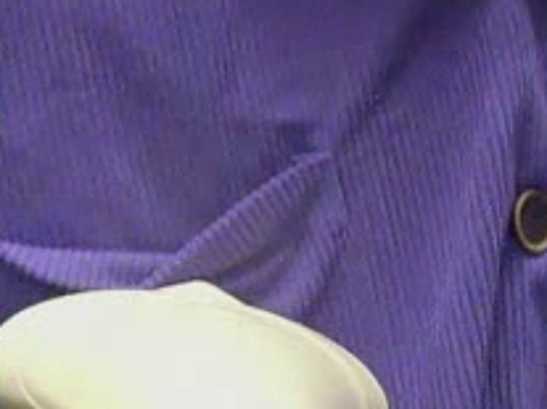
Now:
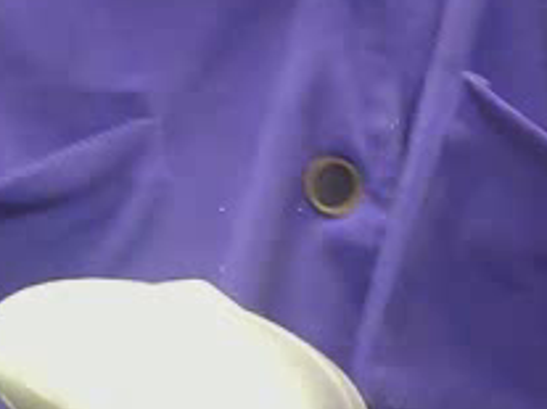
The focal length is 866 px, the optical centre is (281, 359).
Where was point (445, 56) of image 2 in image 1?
out of view
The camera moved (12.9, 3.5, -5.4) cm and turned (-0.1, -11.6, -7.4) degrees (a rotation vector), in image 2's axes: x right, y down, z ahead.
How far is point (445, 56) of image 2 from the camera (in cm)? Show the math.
Same point in image 1: out of view, so can't triangulate
Depth by eye ≈ 29.8 cm
